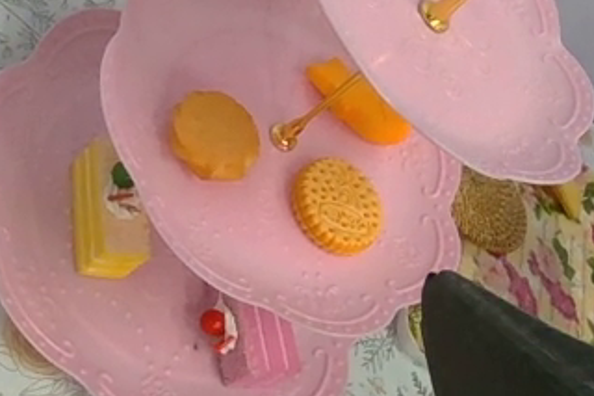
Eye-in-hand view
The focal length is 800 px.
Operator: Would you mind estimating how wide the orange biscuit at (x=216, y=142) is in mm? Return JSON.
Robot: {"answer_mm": 39}
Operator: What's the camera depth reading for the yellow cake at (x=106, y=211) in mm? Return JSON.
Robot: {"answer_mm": 396}
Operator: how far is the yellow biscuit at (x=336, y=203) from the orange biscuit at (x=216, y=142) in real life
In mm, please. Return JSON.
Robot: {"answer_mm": 68}
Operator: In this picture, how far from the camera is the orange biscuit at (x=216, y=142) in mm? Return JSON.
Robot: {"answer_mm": 342}
